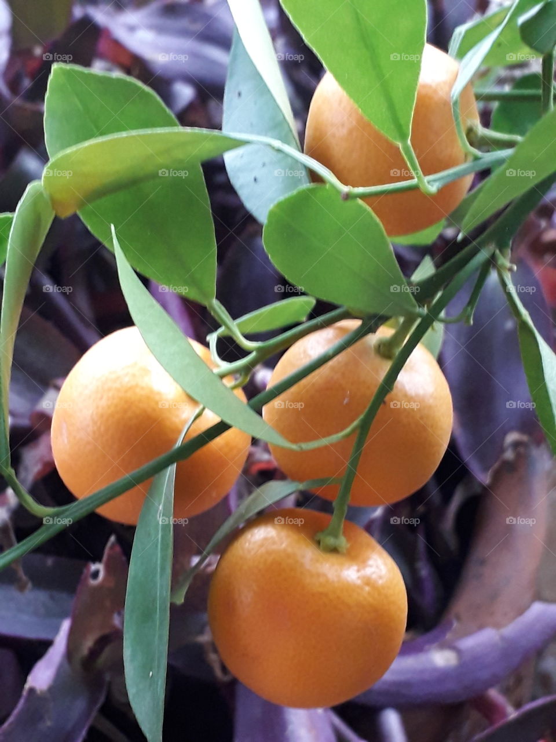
Input: How wide is the glossy leaf at (142,207), so I know how far to open the claw in millimetres? Format: JSON
Output: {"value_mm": 25}
Input: How wide is the orange fruit at (306,611), so I know how far to open the claw in millimetres? Format: JSON
Output: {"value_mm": 39}
Input: The length of the broad oval leaf at (150,606) is what in millimetres? Format: JSON
Output: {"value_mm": 50}
Input: Along the viewing direction, how far away is the glossy leaf at (142,207) in millimetres? Format: JSON
Output: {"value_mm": 170}
Input: Longest visible extent of the fruit stem at (490,137) in millimetres? Format: JSON
Output: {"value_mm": 12}
Input: How far back from the lens is the fruit stem at (490,137) in millimetres? Format: JSON
Output: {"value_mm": 182}
Input: How long is the glossy leaf at (142,207) in reality in millimetres? Format: JSON
Output: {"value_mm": 54}
